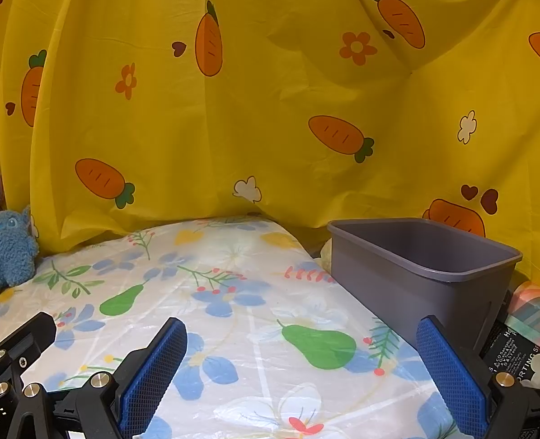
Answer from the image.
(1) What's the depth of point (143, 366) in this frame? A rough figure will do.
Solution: The distance from the camera to point (143, 366) is 7 cm.
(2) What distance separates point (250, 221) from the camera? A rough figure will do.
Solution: The camera sees point (250, 221) at a depth of 60 cm.
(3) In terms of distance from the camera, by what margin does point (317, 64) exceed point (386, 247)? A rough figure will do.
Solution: From the viewpoint, point (317, 64) is farther than point (386, 247) by approximately 11 cm.
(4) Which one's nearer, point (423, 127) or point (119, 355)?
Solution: From the camera's viewpoint, the closer of point (423, 127) and point (119, 355) is point (119, 355).
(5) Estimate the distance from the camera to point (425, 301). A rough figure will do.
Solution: The image puts point (425, 301) at a depth of 23 cm.
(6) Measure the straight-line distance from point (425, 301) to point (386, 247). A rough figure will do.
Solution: The distance separating point (425, 301) and point (386, 247) is roughly 24 cm.
